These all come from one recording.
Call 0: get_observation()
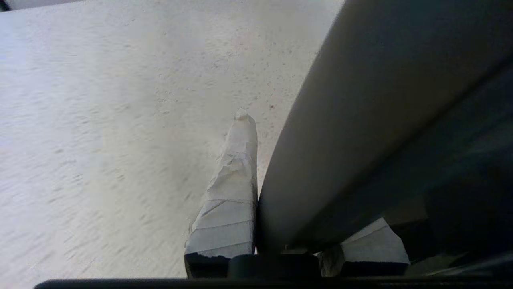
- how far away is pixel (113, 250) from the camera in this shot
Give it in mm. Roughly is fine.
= 160
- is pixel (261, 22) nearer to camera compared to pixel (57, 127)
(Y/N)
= N
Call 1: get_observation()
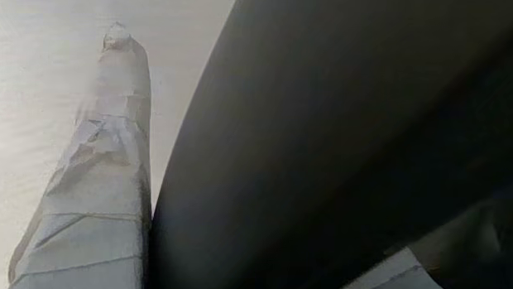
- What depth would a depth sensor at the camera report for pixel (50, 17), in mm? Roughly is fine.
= 341
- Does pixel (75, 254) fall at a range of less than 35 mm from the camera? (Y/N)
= N
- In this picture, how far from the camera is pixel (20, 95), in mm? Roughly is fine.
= 302
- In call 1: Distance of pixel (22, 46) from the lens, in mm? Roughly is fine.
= 320
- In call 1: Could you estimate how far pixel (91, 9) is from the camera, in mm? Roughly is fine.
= 359
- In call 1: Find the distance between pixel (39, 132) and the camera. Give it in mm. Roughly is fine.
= 295
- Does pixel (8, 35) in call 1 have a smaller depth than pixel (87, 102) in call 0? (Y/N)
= N
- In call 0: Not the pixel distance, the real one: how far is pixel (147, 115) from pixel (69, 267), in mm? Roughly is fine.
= 121
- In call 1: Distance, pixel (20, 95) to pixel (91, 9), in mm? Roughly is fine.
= 91
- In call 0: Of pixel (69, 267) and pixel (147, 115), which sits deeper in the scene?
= pixel (147, 115)
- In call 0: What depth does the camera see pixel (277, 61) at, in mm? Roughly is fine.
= 282
